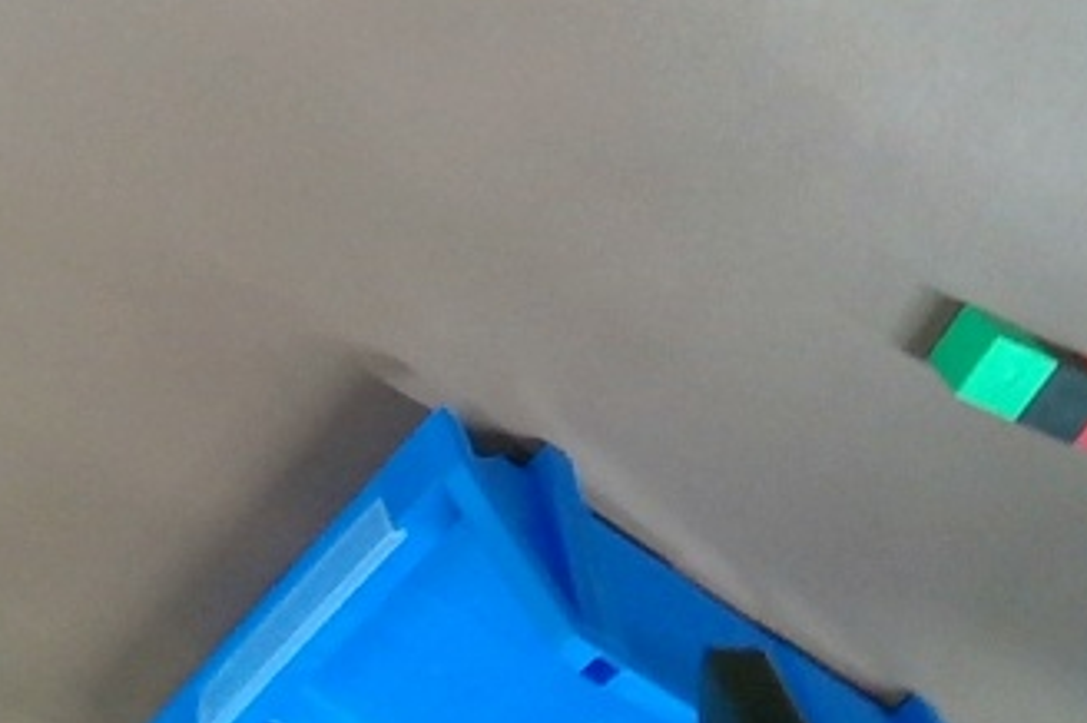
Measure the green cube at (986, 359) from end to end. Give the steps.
Real span ≈ 4.4 cm
Edges: (944, 332), (1035, 392)
Span in the image = √((1035 − 944)² + (392 − 332)²) = 109 px
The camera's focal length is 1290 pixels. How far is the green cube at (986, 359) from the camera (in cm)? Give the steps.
Distance = focal length × real span / span in the image = 1290 × 4.4 / 109 = 52.1 cm
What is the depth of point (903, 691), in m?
0.634
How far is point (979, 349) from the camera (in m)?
0.542
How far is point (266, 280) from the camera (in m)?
0.562
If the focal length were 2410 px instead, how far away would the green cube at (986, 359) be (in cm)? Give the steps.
Distance = focal length × real span / span in the image = 2410 × 4.4 / 109 = 97.3 cm
